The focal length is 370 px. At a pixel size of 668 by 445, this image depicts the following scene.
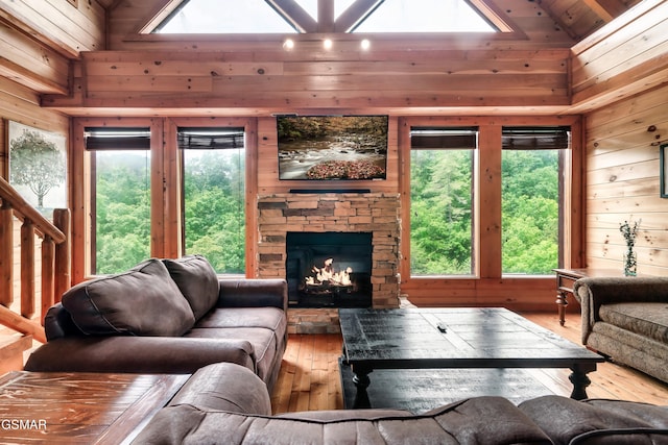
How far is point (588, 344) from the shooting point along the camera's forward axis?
9.47 feet

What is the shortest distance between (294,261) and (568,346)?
2642 mm

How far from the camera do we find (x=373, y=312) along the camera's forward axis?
2.63 m

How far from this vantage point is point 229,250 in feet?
14.4

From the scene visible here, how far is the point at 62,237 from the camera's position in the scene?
104 inches

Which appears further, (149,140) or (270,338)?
(149,140)

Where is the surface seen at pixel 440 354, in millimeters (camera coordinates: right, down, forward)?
(524, 649, 1794)

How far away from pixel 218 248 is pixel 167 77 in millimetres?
1936

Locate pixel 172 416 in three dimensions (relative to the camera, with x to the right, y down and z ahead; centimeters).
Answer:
(-28, 34, 64)

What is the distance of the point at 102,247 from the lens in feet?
14.3

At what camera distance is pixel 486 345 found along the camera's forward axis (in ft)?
6.38

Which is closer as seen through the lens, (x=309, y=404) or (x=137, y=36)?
(x=309, y=404)

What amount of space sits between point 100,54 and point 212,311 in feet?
9.91

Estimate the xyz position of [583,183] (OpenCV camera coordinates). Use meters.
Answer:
(2.93, -0.45, 4.29)

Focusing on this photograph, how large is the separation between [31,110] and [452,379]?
4500 millimetres

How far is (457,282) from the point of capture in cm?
434

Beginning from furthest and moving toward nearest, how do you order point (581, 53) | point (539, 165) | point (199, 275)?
point (539, 165)
point (581, 53)
point (199, 275)

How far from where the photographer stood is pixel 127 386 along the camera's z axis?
1.12 meters

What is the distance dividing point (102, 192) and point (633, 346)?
5271mm

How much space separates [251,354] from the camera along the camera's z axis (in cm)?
153

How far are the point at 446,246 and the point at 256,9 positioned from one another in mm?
3492

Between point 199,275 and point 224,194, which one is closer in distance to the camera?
point 199,275

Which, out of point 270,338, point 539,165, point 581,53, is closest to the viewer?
point 270,338
